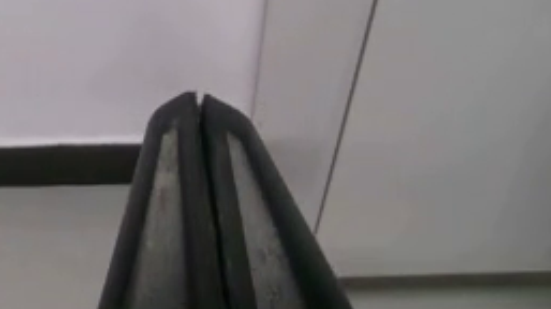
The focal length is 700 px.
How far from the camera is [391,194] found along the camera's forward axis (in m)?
0.527

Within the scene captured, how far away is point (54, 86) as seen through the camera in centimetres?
66.1

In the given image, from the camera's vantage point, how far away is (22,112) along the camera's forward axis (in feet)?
2.210

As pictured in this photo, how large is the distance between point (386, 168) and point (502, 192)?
0.333ft

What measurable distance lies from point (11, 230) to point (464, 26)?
48.3 cm

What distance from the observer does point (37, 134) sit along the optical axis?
2.273ft

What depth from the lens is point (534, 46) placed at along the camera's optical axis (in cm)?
45.4

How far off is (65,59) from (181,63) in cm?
11.2

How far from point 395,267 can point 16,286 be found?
1.154 feet

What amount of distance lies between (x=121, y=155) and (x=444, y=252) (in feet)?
1.088

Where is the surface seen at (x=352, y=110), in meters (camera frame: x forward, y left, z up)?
(0.457, -0.045, 0.028)

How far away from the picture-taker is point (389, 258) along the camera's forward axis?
585 mm

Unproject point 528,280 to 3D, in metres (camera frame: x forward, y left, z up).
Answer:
(0.725, -0.234, -0.119)

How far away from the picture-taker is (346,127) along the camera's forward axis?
0.467 meters

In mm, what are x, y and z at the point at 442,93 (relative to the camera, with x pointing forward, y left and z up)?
(465, -101, 38)

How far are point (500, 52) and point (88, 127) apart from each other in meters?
0.412

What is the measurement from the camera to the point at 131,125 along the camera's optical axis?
2.336 ft

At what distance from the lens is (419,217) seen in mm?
553
